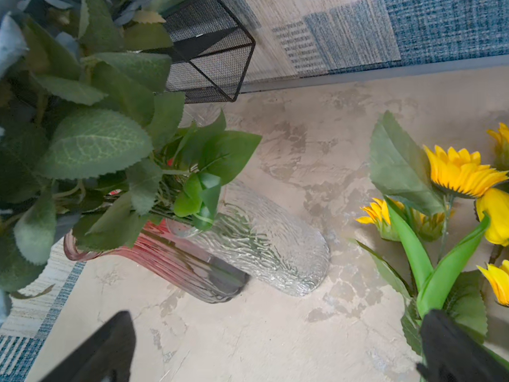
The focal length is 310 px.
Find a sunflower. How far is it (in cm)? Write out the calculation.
Location: (460, 175)
Opposite edges: (459, 195), (468, 152)
Apparent size = sqrt((468 - 459)^2 + (195 - 152)^2) = 44 px
Actual size: about 3.8 cm
Distance from the camera = focal length * actual size / apparent size = 310 * 3.8 / 44 = 26.8 cm
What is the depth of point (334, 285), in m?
0.369
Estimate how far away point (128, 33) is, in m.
0.188
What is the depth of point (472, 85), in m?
0.394
